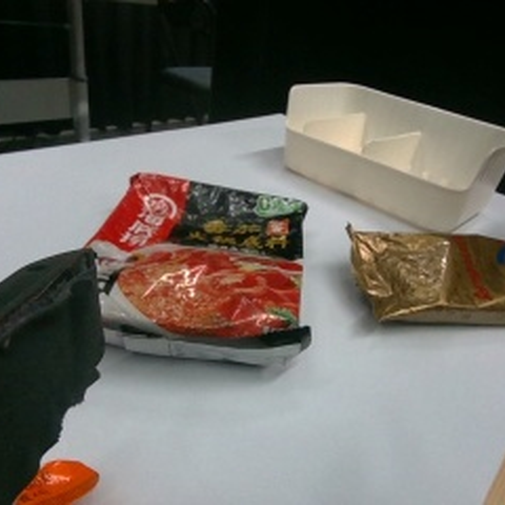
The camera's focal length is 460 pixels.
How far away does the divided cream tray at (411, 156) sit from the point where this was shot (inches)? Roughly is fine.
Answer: That's 21in.
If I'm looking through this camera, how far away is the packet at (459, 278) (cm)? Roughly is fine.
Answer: Approximately 32cm.
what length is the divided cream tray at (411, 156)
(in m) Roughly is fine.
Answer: My estimate is 0.24m.
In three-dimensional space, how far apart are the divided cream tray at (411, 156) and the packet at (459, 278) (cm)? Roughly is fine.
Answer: Roughly 26cm in a straight line.
